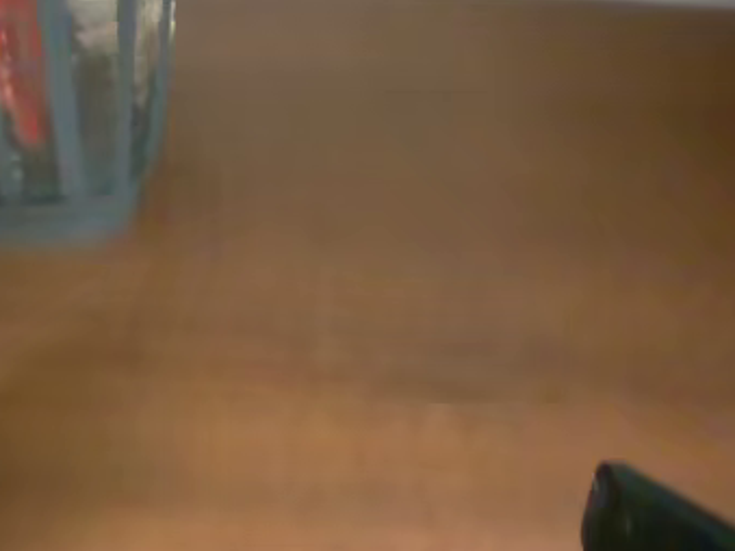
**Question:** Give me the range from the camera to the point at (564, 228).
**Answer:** 0.457 m.

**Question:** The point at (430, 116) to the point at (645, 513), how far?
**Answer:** 0.439 m.

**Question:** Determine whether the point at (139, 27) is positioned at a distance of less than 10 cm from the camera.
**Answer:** No.

